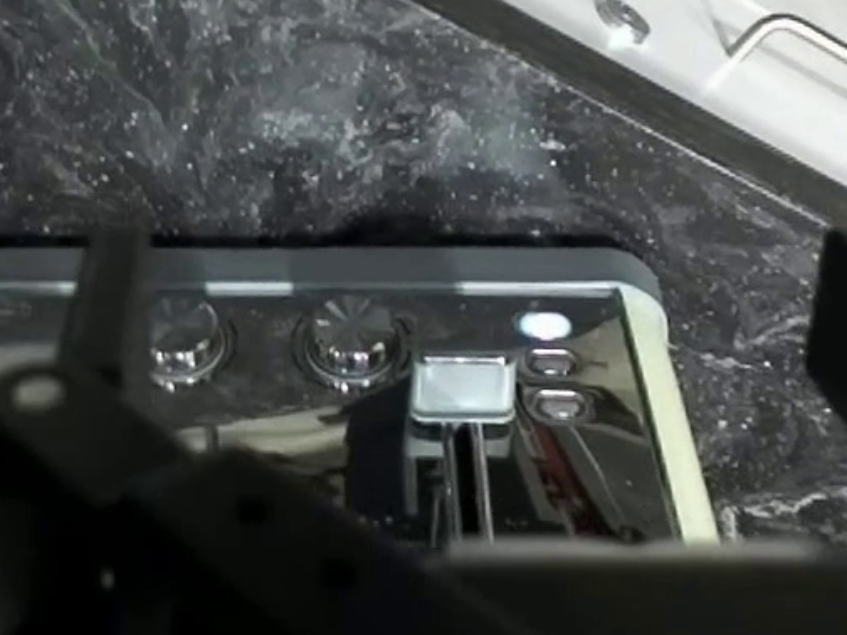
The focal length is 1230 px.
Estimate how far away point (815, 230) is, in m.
0.44
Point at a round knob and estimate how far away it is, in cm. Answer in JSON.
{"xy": [187, 343], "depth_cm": 39.0}
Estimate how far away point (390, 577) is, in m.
0.08
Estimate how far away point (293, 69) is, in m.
0.40
